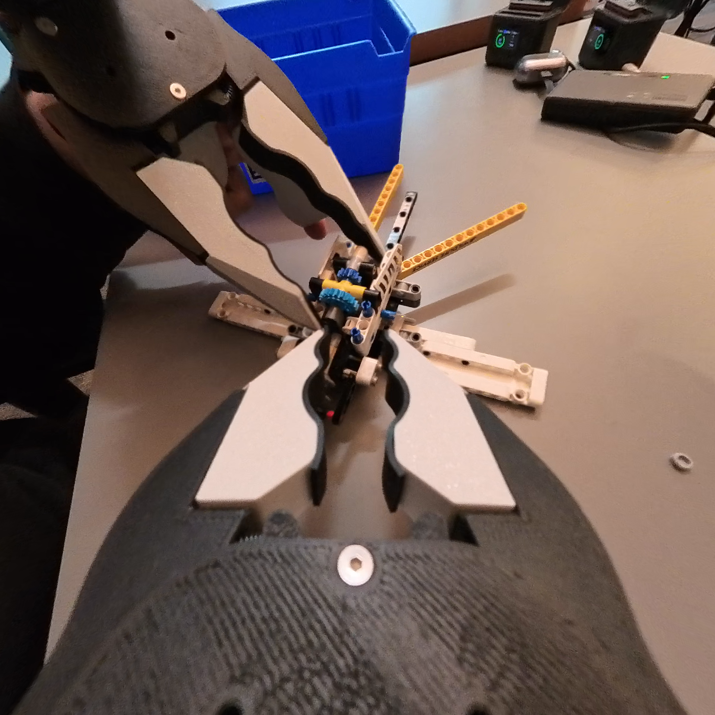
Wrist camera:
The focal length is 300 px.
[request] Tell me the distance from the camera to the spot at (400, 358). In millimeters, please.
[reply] I'd estimate 109 mm.
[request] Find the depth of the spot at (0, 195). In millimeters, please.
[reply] Close to 182 mm.
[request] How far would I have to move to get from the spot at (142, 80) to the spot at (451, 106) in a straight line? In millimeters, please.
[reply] Just about 390 mm.
